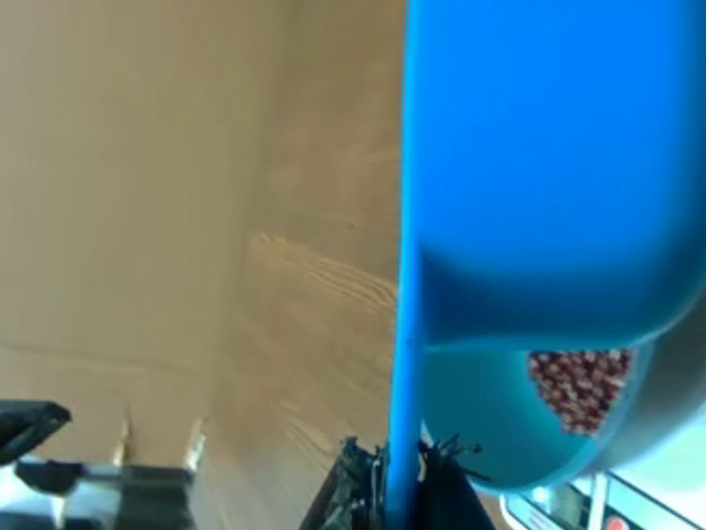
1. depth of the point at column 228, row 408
Around 96.7 centimetres.
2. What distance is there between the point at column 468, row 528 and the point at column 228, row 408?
Around 93.0 centimetres.
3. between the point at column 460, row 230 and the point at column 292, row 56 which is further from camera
The point at column 292, row 56.
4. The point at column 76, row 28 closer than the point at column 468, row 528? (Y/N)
N.
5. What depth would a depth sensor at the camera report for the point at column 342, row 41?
Around 83.6 centimetres.
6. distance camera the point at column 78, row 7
Around 94.0 centimetres.
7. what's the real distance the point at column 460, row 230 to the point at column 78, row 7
Around 99.0 centimetres.
